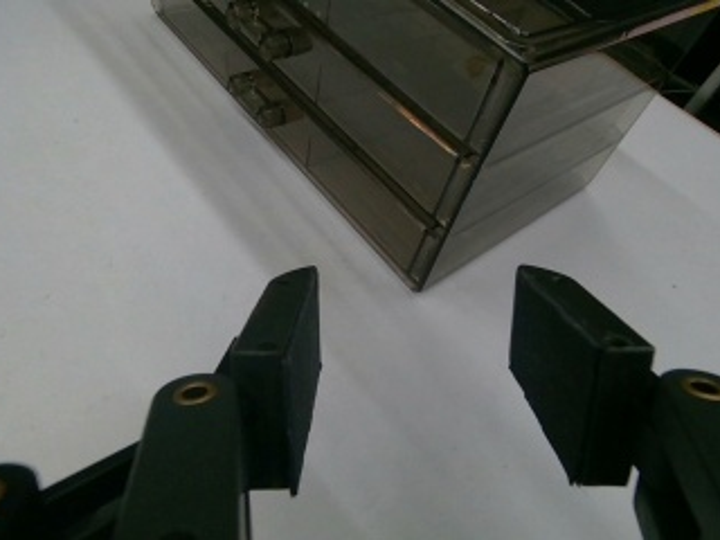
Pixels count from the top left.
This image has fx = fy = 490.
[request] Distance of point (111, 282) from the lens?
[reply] about 18.2 cm
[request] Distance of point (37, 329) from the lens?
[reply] about 16.7 cm
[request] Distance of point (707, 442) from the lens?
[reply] about 5.5 cm
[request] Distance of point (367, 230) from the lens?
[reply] about 21.1 cm
